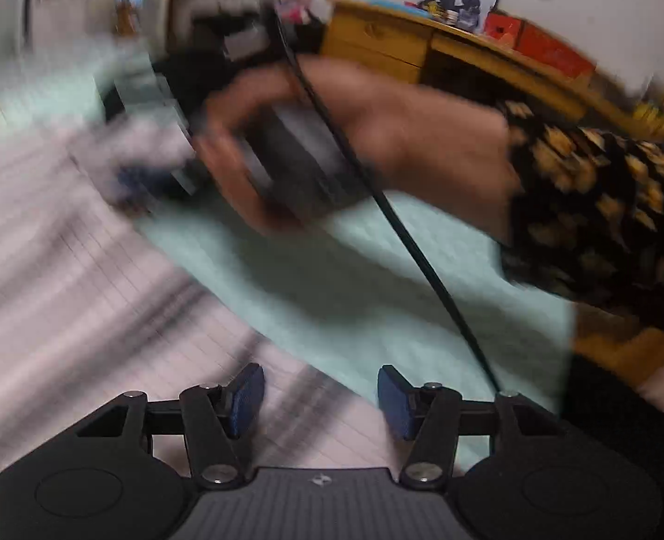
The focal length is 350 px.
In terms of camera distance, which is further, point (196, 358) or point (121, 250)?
point (121, 250)

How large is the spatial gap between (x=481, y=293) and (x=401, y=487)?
218 millimetres

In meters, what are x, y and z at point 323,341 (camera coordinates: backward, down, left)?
(-0.186, 0.039, 0.005)

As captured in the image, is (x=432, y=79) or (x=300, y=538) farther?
(x=432, y=79)

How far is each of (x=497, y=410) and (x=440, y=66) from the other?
4.190ft

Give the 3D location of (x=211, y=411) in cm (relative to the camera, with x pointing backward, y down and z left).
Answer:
(-8.4, 3.8, 3.3)

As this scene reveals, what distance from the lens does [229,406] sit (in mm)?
98

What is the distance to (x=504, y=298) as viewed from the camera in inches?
9.84

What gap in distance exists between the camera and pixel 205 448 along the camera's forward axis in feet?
0.217

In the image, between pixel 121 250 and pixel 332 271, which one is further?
pixel 332 271

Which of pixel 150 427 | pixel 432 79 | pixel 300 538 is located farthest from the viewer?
pixel 432 79

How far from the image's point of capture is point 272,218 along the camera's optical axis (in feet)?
0.557

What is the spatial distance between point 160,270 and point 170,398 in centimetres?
8.1

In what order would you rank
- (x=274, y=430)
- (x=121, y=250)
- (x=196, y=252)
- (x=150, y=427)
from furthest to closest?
(x=196, y=252)
(x=121, y=250)
(x=274, y=430)
(x=150, y=427)

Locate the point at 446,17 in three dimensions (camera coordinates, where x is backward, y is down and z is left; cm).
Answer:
(-120.8, -115.2, -52.5)

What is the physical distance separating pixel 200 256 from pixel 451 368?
0.173 metres

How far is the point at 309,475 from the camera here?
0.193ft

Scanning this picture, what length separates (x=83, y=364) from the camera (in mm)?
130

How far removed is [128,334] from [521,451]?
16.9 cm

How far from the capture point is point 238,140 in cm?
16.1

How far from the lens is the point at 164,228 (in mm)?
229

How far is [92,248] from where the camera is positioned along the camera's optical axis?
18.6cm

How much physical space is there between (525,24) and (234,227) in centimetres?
117.1
